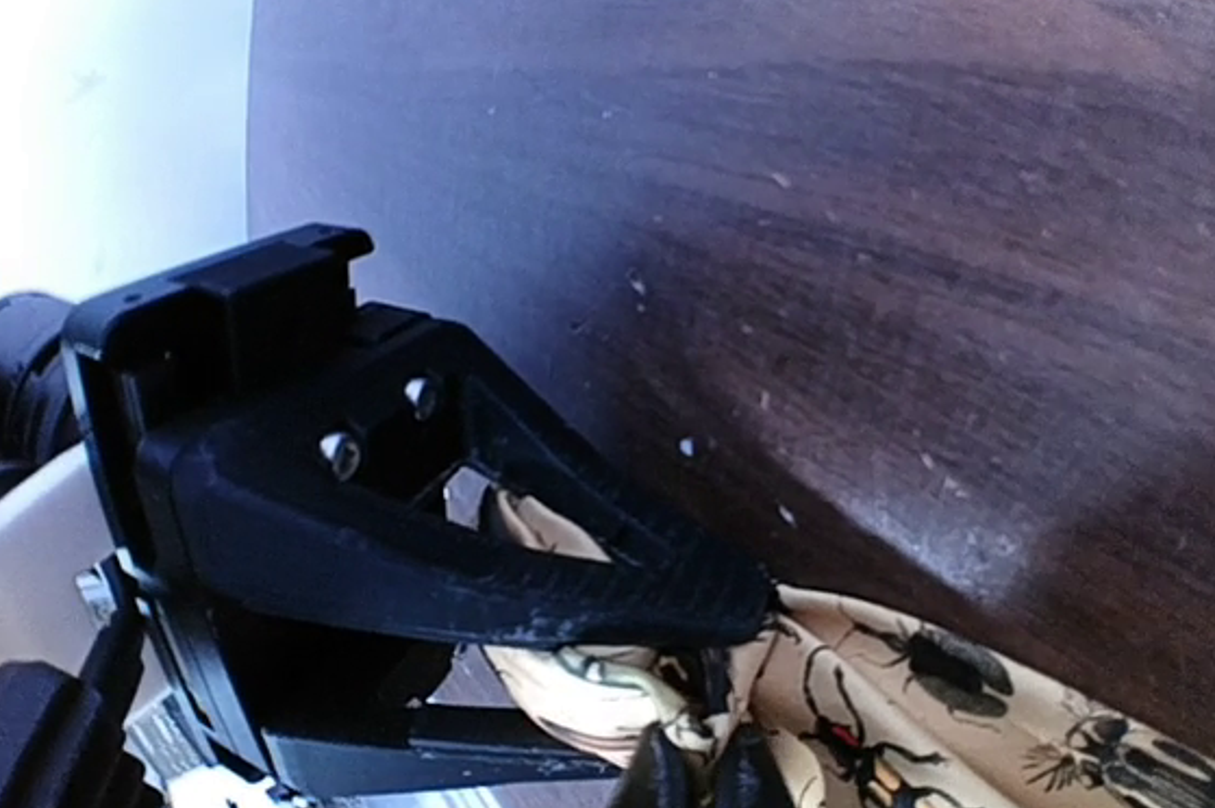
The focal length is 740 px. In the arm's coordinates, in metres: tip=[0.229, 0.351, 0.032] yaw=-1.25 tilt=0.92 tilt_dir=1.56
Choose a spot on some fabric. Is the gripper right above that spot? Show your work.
Fabric: pixel (937, 763)
Going straight down, the gripper lands at: (803, 699)
Offset right in the image ≈ 0.029 m
Offset up in the image ≈ 0.007 m (as if seen from straight overhead; perspective puts the point's pixel below the landing spot)
Image right, in the arm's axes = (cos(yaw), sin(yaw)) = (cos(-1.25), sin(-1.25)) = (0.315, -0.949)
Image up, in the arm's axes = (-sin(yaw), cos(yaw)) = (0.949, 0.315)
Move = offset right * image right + offset up * image up = 0.029 * (0.315, -0.949) + 0.007 * (0.949, 0.315) = (0.016, -0.025) m
New position = tip + move = (0.229, 0.351) + (0.016, -0.025) = (0.245, 0.326) m
Distance to move = sqrt(0.016^2 + (-0.025)^2) = 0.030 m
Lined up (within 0.02 m)? 0.030 >= 0.02, so no
